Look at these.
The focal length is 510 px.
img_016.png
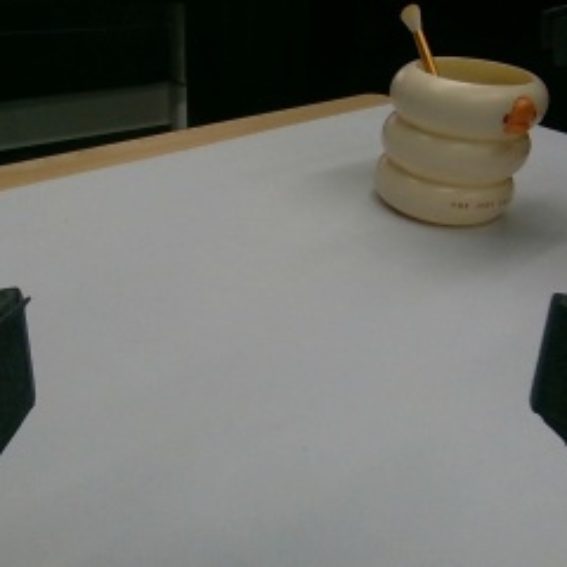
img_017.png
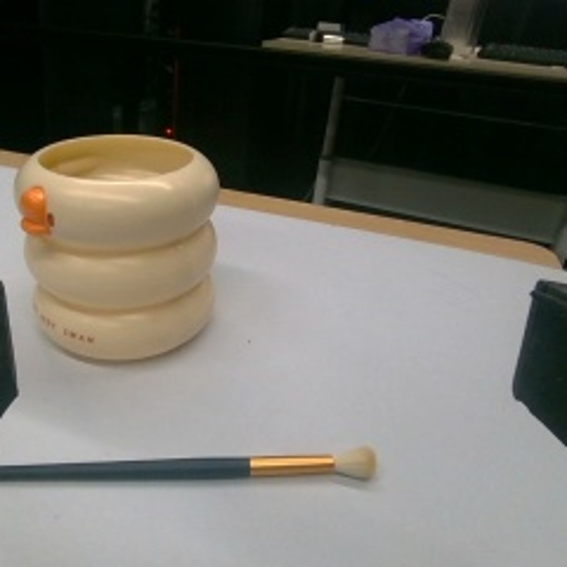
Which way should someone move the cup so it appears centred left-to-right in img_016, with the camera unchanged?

Left.

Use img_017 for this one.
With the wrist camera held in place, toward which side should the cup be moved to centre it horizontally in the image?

Right.

